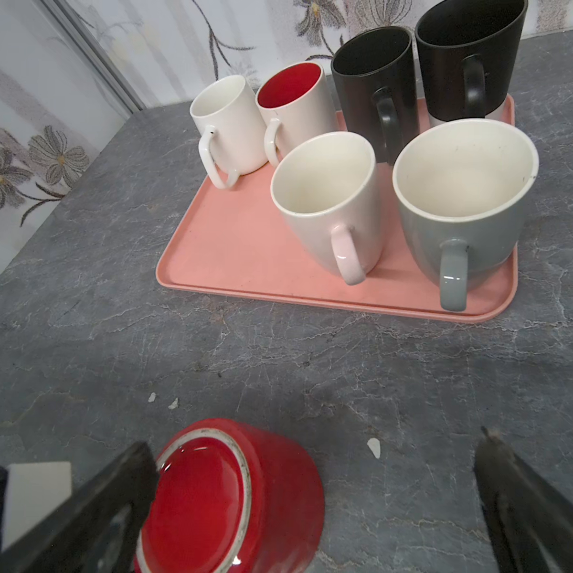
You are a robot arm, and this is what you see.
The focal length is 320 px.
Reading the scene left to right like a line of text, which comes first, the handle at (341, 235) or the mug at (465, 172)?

the handle

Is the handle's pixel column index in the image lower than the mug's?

yes

